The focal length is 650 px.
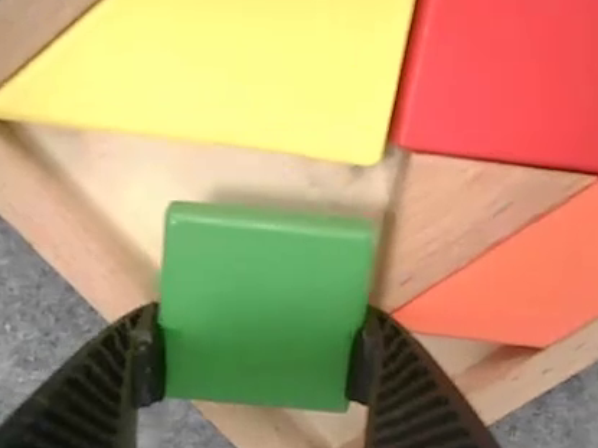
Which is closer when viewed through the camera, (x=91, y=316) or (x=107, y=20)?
(x=107, y=20)

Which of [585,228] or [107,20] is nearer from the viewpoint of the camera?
[107,20]

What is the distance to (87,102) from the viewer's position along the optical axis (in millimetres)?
109

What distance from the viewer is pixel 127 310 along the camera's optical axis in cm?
12.6

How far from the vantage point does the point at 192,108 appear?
0.111 m

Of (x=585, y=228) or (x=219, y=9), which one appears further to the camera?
(x=585, y=228)

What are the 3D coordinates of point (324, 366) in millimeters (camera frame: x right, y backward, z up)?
(5, -117, -25)

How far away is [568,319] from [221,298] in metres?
0.070

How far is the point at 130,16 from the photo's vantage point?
0.105 meters

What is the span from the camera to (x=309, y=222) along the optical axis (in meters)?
0.110

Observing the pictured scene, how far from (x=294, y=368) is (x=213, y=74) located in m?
0.053

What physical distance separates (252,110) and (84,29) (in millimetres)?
31

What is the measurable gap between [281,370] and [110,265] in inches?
1.49

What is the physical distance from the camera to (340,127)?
113 millimetres

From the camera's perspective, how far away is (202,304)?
113 mm

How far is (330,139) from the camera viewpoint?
11.4 cm

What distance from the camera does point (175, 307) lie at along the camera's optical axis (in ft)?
0.370

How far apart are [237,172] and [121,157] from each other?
22 mm

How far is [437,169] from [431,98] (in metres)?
0.013

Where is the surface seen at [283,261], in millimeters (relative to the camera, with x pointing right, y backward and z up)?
(-3, -110, -6)

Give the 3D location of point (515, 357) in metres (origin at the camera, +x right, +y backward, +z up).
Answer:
(0.044, -0.139, -0.027)
